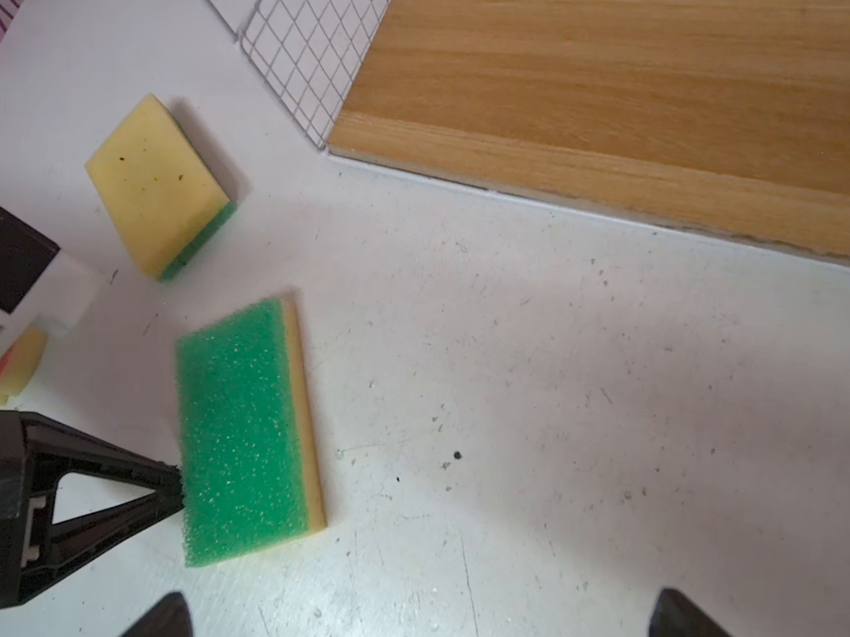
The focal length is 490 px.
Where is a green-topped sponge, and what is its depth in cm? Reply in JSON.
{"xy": [250, 479], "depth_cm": 24.7}
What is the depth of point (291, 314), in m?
0.273
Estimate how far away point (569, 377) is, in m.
0.212
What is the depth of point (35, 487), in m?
0.208
